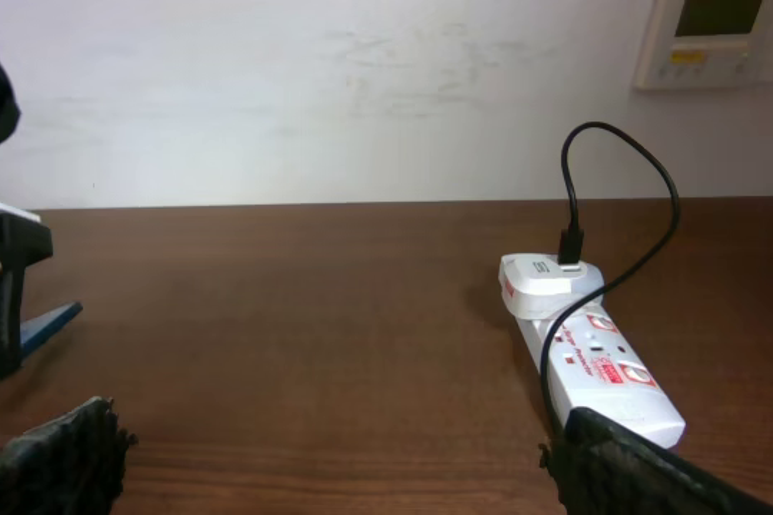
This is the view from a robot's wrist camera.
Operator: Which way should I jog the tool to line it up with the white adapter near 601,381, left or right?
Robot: right
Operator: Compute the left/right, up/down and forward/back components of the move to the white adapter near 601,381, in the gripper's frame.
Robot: 6.5 in right / 4.9 in down / 6.5 in forward.
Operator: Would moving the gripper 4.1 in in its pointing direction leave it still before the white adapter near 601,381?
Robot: Yes.
